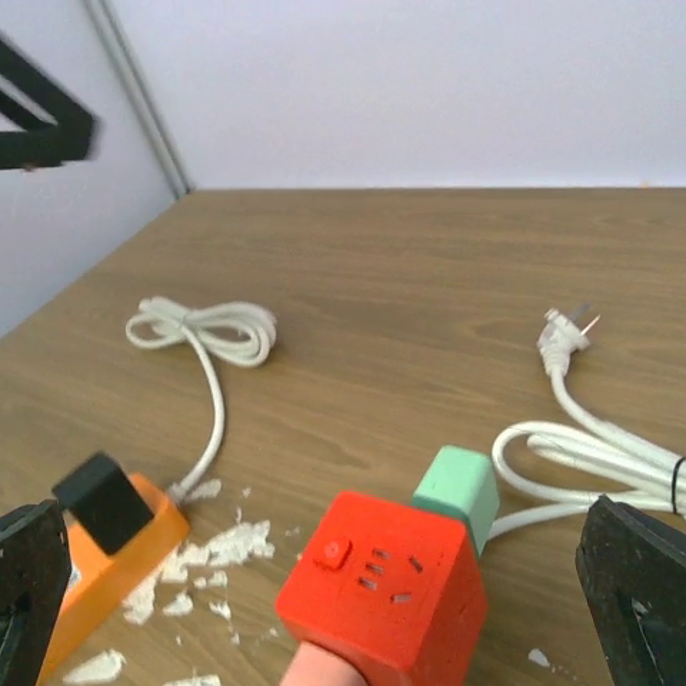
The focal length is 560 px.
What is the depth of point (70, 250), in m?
0.772
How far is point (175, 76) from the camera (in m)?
0.762
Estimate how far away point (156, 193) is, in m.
0.877
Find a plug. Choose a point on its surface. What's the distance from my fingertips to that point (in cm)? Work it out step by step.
Where the fingertips would meet: pixel (325, 537), depth ≈ 9.6 cm
Plug: pixel (563, 336), depth ≈ 36.8 cm
Ahead = object depth − fingertip depth = 36.8 − 9.6 = 27.2 cm
Right of the fingertips ≈ 15.9 cm
Down from the fingertips ≈ -3.9 cm
Distance = √(ahead² + right² + down²) = √(27.2² + 15.9² + (-3.9)²) = 31.7 cm
